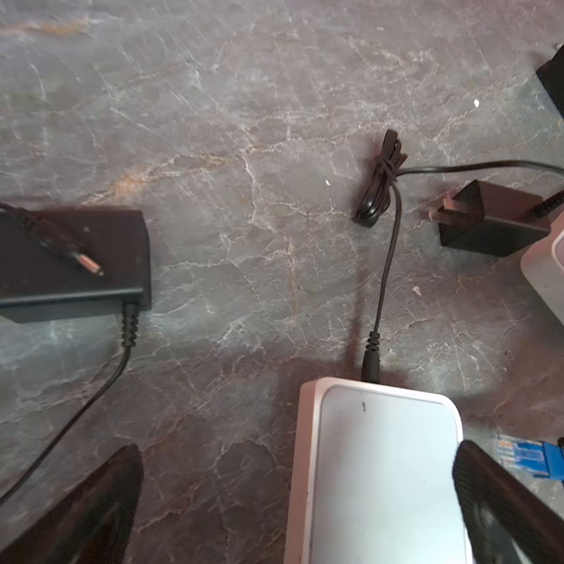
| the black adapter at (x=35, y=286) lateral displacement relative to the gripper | left by 0.088 m |
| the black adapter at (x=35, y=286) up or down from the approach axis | up |
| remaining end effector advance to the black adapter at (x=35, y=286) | 0.036 m |
